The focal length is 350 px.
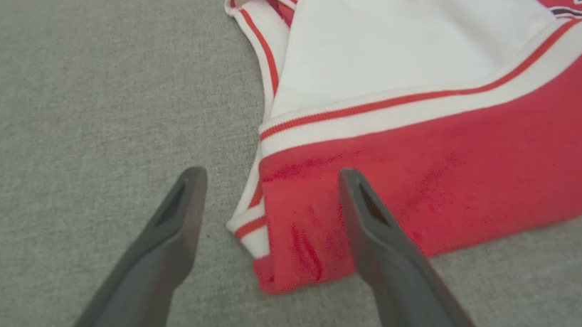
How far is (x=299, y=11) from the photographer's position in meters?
0.179

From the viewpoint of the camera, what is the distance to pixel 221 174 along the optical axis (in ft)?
0.452

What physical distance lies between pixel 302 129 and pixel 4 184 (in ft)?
0.425

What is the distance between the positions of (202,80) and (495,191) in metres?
0.135

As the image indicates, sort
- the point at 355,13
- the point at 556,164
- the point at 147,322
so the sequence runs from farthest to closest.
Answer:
1. the point at 355,13
2. the point at 556,164
3. the point at 147,322

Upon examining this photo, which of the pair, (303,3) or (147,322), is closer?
(147,322)

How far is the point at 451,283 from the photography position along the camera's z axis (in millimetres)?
110

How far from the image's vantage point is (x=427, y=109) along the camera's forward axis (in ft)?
0.439

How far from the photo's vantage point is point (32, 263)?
0.122 meters

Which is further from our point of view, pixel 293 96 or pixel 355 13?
pixel 355 13

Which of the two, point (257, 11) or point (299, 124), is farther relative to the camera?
point (257, 11)

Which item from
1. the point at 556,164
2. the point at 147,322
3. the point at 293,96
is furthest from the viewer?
the point at 293,96

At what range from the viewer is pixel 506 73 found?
14.3 centimetres

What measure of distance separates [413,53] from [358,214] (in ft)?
0.335

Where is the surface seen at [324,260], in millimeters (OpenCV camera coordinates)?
(11, 31, 112)

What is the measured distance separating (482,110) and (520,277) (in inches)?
2.39

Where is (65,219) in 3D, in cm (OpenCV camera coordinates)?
(-8.7, 2.1, 13.1)

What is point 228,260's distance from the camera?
0.389ft

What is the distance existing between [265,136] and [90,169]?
77 mm

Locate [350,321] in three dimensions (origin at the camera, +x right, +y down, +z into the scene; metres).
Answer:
(0.018, 0.048, 0.106)

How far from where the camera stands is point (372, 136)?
129mm

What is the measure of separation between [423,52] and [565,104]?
5.8cm

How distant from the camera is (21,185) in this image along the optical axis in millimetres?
142
